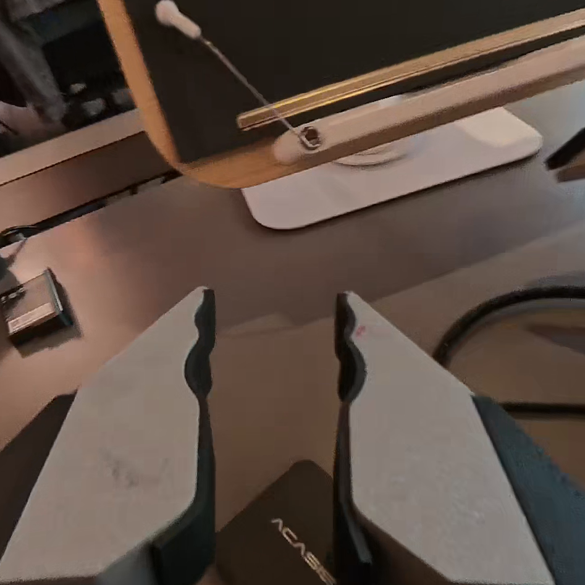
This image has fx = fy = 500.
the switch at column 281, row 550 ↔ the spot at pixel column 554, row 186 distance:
0.302 meters
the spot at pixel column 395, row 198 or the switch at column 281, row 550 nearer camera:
the switch at column 281, row 550
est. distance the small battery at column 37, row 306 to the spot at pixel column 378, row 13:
0.267 meters
